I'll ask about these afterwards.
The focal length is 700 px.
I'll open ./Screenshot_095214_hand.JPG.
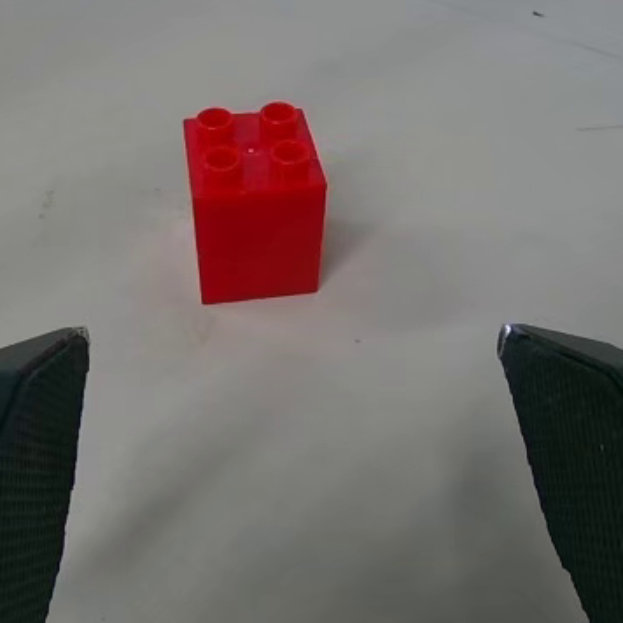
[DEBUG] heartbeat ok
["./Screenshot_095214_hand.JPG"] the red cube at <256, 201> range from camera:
15.4 cm
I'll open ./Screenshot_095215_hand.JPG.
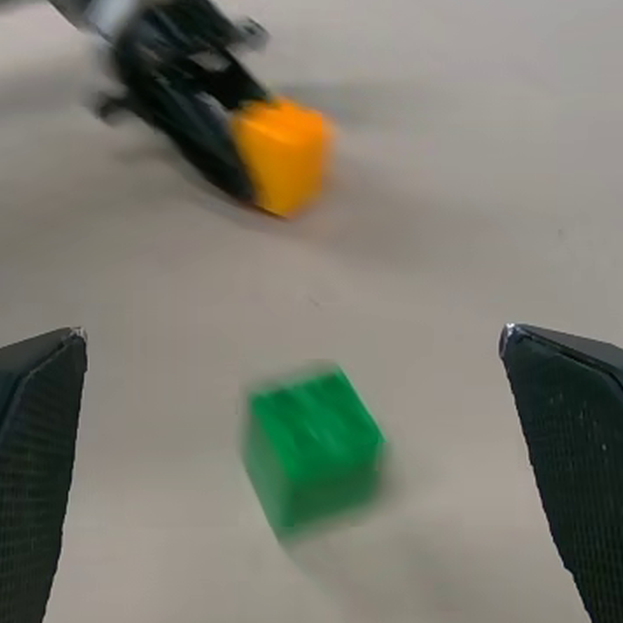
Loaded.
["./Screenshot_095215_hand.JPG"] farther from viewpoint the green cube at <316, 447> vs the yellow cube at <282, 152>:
The yellow cube
